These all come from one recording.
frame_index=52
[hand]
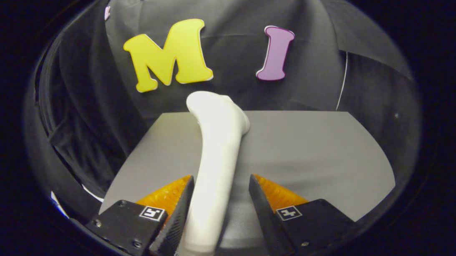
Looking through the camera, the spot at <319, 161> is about 6.2 inches away.
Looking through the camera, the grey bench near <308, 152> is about 7.0 inches away.
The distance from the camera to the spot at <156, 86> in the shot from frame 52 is 18.6 inches.
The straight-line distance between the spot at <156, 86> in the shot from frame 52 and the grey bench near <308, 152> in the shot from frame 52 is 22.3 inches.
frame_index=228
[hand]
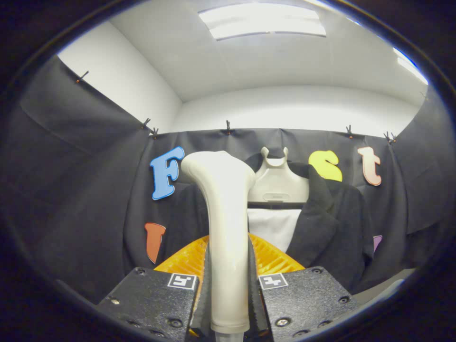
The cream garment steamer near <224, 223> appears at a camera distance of 4.5 inches.
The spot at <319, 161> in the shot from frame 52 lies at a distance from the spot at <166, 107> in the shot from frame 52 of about 23.2 inches.
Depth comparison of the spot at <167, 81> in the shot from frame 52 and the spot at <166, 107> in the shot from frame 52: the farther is the spot at <166, 107> in the shot from frame 52.
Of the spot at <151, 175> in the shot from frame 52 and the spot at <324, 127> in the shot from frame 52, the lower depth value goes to the spot at <151, 175> in the shot from frame 52.
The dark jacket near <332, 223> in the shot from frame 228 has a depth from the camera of 7.3 inches.
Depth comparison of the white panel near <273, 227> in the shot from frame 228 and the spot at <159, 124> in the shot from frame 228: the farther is the spot at <159, 124> in the shot from frame 228.
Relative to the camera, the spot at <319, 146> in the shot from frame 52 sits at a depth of 7.2 inches.
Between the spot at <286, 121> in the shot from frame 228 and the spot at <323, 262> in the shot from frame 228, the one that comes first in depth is the spot at <323, 262> in the shot from frame 228.
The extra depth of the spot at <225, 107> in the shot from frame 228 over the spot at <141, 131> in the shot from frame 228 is 27.3 inches.
